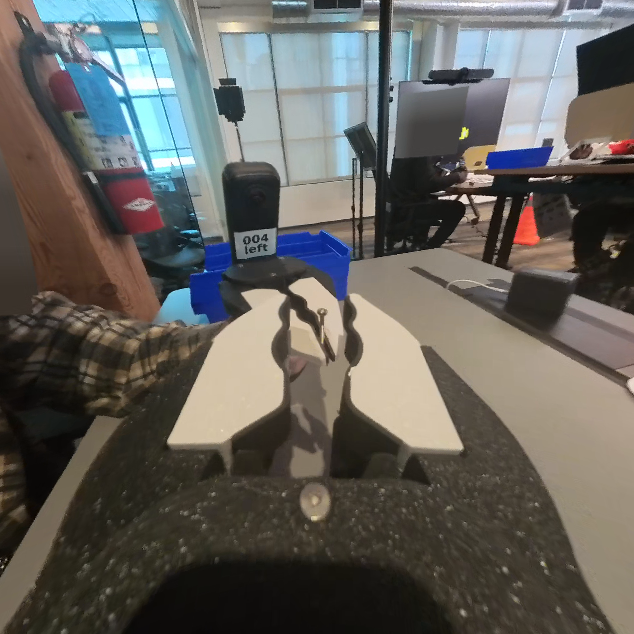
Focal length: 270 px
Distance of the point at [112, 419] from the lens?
1.0 feet
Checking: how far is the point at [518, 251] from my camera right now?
9.9 feet
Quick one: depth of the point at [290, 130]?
14.4 feet
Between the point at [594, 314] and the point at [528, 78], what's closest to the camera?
The point at [594, 314]
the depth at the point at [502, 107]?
12.6 feet
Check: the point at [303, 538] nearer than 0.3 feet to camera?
Yep
